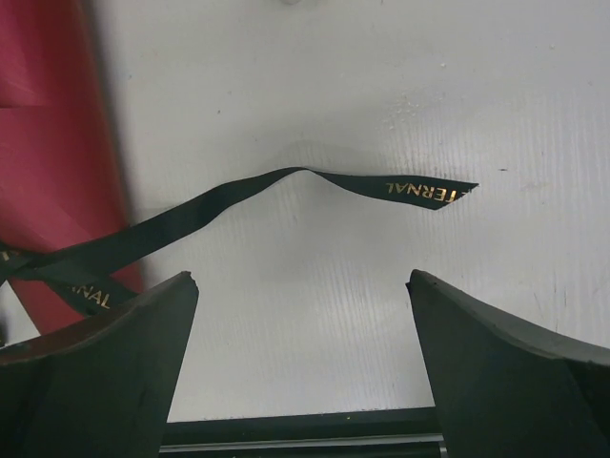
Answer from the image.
Give the pixel coordinates of a black ribbon.
Answer:
(229,197)
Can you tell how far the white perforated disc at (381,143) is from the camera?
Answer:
not in view
